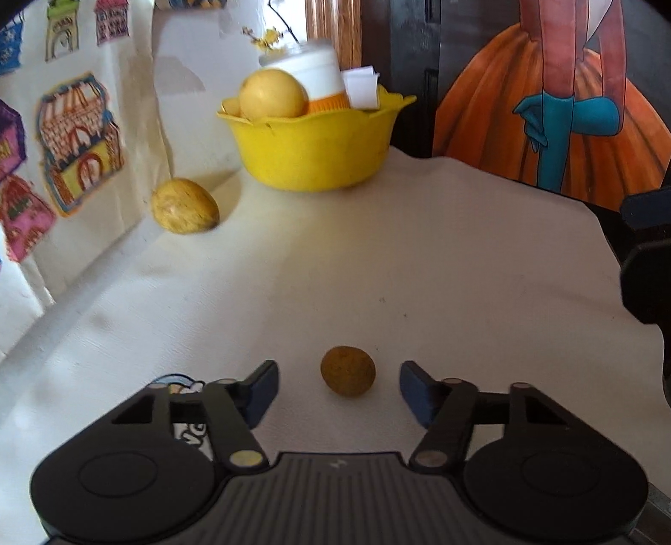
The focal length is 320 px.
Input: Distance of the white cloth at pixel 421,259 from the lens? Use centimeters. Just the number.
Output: 25.2
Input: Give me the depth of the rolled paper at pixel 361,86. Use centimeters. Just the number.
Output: 32.6
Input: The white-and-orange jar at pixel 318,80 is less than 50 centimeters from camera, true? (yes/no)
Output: yes
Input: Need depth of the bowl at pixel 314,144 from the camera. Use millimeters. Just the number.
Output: 272
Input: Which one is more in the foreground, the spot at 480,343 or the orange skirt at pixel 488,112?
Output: spot at 480,343
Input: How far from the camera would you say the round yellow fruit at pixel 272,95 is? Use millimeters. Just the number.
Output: 234
